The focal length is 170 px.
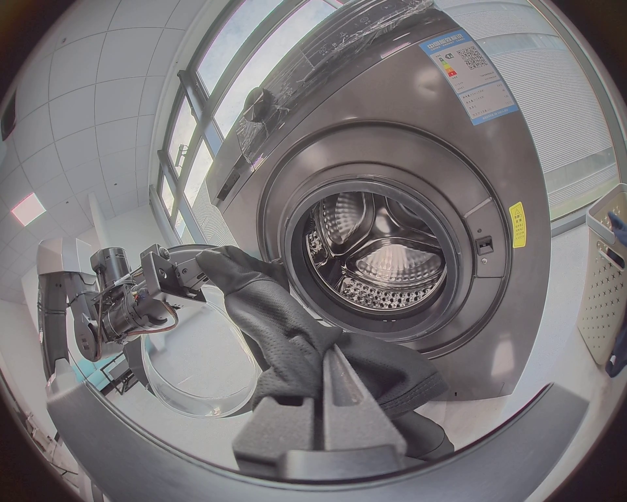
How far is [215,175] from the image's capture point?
0.357 meters

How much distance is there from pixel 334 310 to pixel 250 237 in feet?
0.870

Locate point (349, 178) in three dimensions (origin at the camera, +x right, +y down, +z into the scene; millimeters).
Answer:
(47, -96, 213)

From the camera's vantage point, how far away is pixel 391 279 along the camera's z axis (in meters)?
0.563

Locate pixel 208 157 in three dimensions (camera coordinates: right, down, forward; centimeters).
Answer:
(-112.6, -100.3, 148.7)

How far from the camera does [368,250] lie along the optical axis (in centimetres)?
56.4

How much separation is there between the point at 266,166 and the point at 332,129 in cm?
13.1

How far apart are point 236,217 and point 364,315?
0.388m

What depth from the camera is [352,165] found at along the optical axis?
0.685ft

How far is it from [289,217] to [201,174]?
207.5 centimetres

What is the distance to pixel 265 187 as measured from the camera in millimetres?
293

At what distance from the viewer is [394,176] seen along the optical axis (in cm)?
18.7

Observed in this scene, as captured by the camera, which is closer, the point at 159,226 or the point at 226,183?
the point at 226,183

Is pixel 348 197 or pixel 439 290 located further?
pixel 348 197

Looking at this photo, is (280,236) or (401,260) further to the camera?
(401,260)

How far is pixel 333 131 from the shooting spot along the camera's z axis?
19.3 centimetres

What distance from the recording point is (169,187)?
7.248ft
